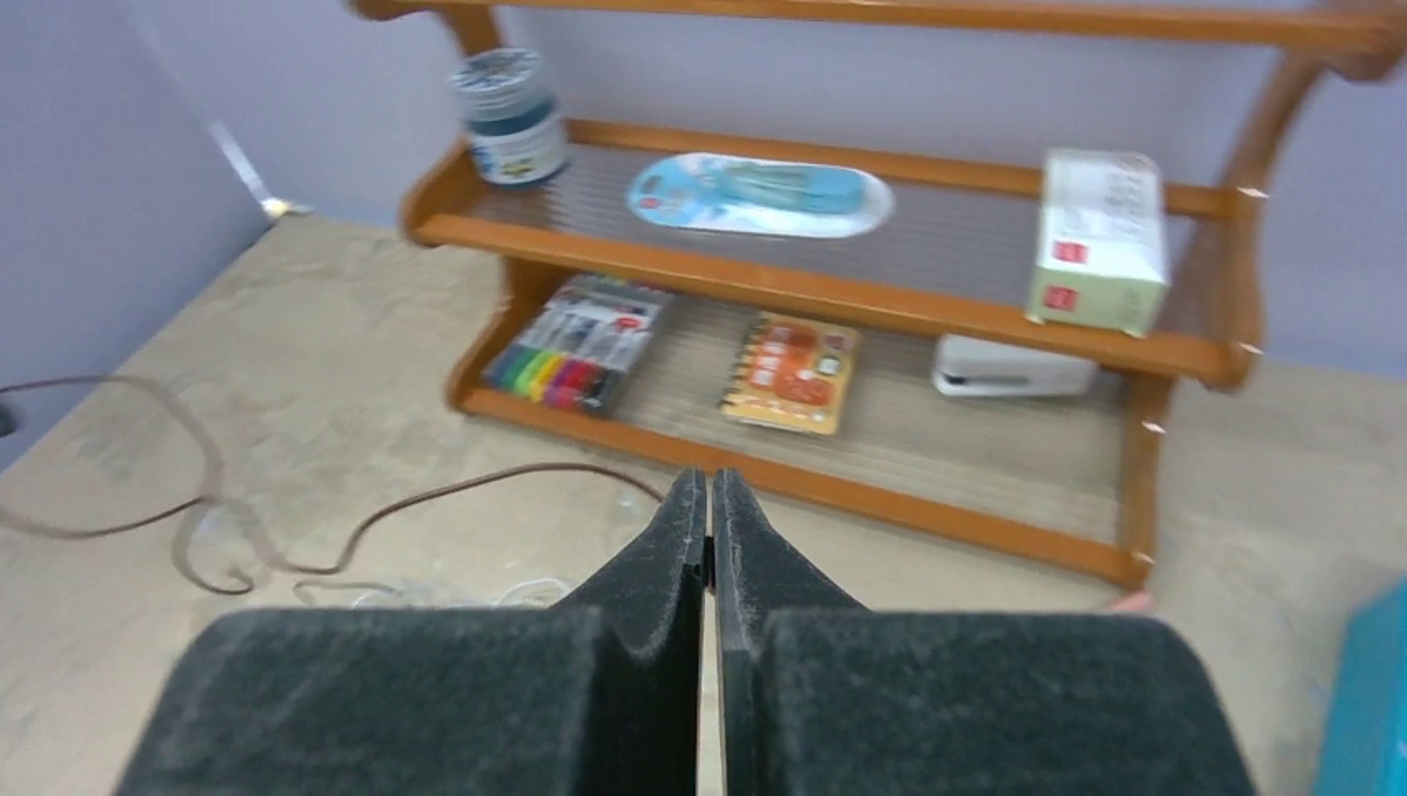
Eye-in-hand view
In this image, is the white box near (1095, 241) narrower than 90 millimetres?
yes

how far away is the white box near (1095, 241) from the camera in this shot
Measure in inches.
It's about 13.6 inches away.

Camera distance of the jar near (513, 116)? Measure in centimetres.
Maybe 45.9 centimetres.

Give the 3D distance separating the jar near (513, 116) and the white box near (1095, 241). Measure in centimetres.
~34.9 centimetres

